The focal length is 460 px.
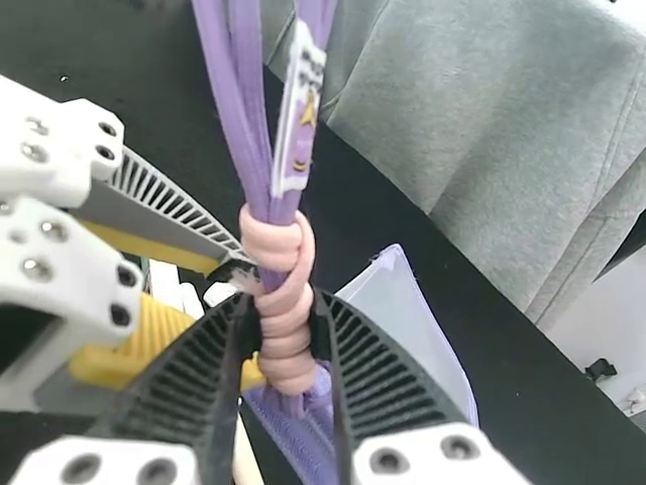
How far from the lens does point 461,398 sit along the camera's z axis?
33.2 centimetres

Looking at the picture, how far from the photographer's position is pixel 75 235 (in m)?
0.098

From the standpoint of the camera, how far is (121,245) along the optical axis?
0.146 meters

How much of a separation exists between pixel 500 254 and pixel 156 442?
0.531m

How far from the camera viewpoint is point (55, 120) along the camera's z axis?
0.113 m

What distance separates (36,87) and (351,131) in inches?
13.65

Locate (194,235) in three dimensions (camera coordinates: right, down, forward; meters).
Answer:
(-0.042, -0.001, 0.154)

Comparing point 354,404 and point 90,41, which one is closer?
point 354,404

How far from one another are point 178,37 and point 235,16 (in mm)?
467

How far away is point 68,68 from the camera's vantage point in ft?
1.235

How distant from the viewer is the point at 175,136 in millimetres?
387

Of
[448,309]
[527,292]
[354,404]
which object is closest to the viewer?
[354,404]

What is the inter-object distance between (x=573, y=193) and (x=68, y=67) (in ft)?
1.641

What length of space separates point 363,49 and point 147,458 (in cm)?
53.0

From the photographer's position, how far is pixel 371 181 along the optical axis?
0.501 meters

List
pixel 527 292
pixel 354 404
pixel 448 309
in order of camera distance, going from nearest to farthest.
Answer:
1. pixel 354 404
2. pixel 448 309
3. pixel 527 292

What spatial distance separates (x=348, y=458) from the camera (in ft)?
0.253

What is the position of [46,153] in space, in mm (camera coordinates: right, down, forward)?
(-60, -19, 102)

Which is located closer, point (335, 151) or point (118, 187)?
point (118, 187)

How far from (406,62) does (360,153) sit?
12.2cm

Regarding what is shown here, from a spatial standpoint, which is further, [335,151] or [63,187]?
[335,151]

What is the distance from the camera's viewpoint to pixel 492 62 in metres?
0.469

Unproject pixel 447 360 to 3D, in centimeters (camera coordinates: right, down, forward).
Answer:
(10.0, 9.4, 35.5)
